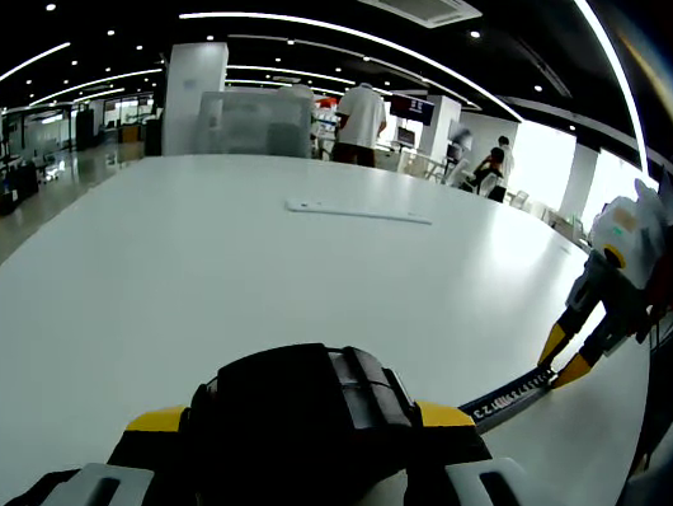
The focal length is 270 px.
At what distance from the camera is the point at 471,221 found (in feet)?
2.125

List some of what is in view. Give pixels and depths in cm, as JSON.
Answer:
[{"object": "case", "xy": [301, 431], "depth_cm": 5.4}]

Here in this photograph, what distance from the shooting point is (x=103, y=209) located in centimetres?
31.8

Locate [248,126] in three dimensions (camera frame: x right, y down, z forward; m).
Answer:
(-0.348, -0.526, 0.978)

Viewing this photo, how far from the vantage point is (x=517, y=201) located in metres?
4.605

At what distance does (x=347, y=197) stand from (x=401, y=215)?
11.9 cm

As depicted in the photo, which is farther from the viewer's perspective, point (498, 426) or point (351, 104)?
point (351, 104)

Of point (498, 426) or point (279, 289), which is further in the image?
point (279, 289)

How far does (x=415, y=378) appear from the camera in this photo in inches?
6.87

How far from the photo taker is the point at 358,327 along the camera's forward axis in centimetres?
21.2

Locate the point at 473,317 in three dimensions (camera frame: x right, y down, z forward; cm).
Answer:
(14.9, 6.6, 25.9)

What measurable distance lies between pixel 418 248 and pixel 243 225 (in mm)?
251

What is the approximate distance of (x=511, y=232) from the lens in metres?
0.706

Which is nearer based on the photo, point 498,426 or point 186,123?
point 498,426

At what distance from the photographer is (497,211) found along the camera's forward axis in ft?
3.112

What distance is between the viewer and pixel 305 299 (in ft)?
0.760

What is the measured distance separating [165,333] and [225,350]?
48mm

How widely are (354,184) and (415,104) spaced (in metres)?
3.542
